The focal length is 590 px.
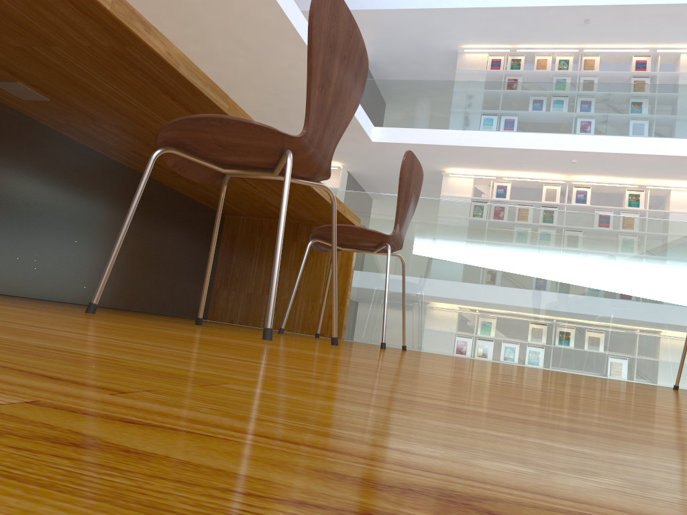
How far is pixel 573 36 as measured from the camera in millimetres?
8652

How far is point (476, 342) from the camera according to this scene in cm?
285

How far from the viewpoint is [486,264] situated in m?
2.90

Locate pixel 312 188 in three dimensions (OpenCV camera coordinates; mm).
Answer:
(-119, -264, 2265)

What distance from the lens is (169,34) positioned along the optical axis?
6.43 metres

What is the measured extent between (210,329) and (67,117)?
1.02 meters

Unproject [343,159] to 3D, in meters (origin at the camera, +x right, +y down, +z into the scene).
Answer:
(-0.01, -1.55, 9.40)

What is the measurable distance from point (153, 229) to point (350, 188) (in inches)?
309

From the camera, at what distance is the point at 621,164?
7856mm

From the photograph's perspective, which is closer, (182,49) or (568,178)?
(182,49)

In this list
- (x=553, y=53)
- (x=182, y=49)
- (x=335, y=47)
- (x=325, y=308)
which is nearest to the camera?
(x=335, y=47)

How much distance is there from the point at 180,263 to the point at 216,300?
0.37 m

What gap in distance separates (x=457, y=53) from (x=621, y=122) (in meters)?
3.07

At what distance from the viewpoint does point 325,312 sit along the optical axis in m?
2.90

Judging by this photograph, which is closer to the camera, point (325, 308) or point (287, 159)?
point (287, 159)

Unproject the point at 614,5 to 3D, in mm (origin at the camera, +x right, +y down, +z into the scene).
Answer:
(3555, -3300, 7794)

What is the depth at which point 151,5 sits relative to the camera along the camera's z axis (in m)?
5.95

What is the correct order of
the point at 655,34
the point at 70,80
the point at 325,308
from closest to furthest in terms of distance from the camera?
the point at 70,80 < the point at 325,308 < the point at 655,34

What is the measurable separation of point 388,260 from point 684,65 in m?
8.56

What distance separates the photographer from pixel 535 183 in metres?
8.94

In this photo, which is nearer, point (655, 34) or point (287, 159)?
point (287, 159)

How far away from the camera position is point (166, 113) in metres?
1.64

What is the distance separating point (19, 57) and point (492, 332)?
87.7 inches
